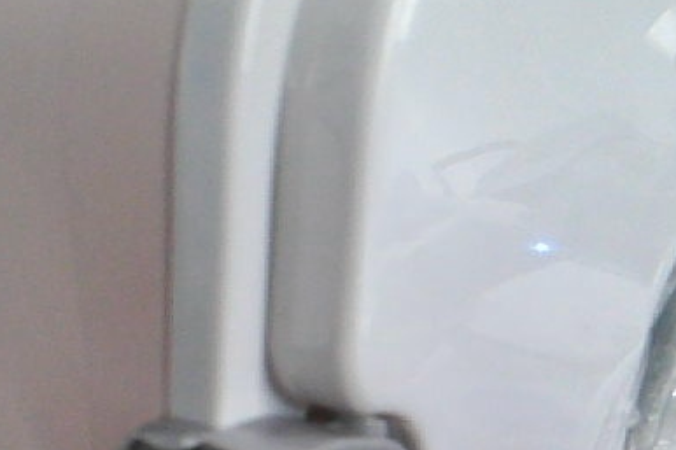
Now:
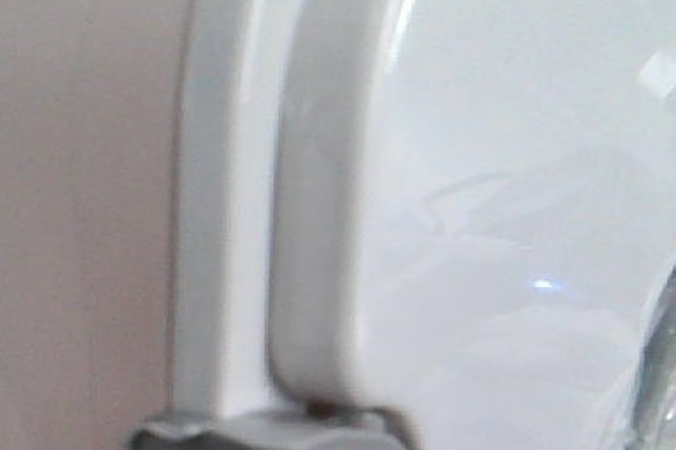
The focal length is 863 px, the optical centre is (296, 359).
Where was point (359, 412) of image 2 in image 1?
[361, 417]
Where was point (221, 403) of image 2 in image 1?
[218, 413]
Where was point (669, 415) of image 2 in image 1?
[675, 394]
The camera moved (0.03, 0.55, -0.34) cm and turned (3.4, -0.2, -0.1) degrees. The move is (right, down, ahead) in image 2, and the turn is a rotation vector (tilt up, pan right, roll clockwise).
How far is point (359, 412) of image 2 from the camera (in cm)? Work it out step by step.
Same point in image 1: (361, 417)
Lens distortion: small
Corrected for the turn = (361, 417) rotated by (-3.4, 0.2, 0.1) degrees = (364, 469)
Disparity in y = 469 - 412 = 57 px
Pixels from centre = 469 - 359 = 110 px
Depth = (focal length * move down - pixels from centre * move ahead) / disparity = (863 * 0.55 - 110 * (-0.34)) / 57 = (474.65 - (-37.4)) / 57 = 512.05 / 57 = 9.0 cm
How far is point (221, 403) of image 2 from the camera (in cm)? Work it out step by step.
Same point in image 1: (218, 413)
Lens distortion: small
Corrected for the turn = (218, 413) rotated by (-3.4, 0.2, 0.1) degrees = (220, 465)
Disparity in y = 465 - 403 = 62 px
Pixels from centre = 465 - 359 = 106 px
Depth = (focal length * move down - pixels from centre * move ahead) / disparity = (863 * 0.55 - 106 * (-0.34)) / 62 = (474.65 - (-36.04)) / 62 = 510.69 / 62 = 8.2 cm
